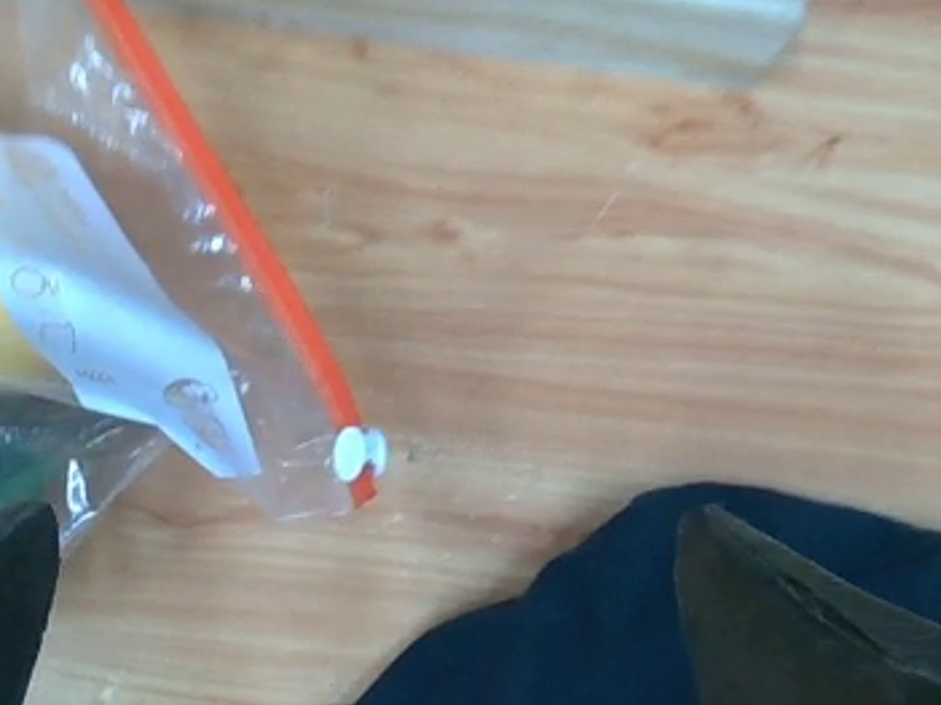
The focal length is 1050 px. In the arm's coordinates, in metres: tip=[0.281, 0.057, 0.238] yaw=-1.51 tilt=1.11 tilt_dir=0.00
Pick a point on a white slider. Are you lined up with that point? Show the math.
White slider: pixel (355, 457)
Going straight down, the gripper lands at: (307, 604)
Offset right in the image ≈ 0.010 m
Offset up in the image ≈ 0.039 m
Image right, in the arm's axes = (cos(yaw), sin(yaw)) = (cos(-1.51), sin(-1.51)) = (0.061, -0.998)
Image up, in the arm's axes = (-sin(yaw), cos(yaw)) = (0.998, 0.061)
Move = offset right * image right + offset up * image up = 0.010 * (0.061, -0.998) + 0.039 * (0.998, 0.061) = (0.040, -0.008) m
Target = tip + move = (0.281, 0.057) + (0.040, -0.008) = (0.321, 0.049) m
Length of the move = sqrt(0.040^2 + (-0.008)^2) = 0.041 m
Lined up (within 0.02 m)? 0.041 >= 0.02, so no
